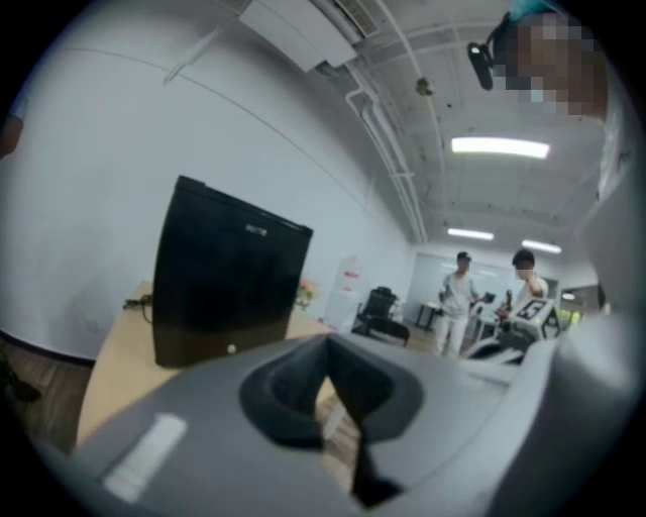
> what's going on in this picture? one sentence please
a gripper is in front of a small black fridge on a light wooden table, in a white-walled room with a few people around.
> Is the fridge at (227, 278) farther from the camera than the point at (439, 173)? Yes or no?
No
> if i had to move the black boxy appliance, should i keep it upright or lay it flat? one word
upright
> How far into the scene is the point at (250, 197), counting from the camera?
1.05m
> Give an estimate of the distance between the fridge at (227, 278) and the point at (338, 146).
2.05m
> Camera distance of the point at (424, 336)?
3.10m
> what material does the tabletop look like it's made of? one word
wood
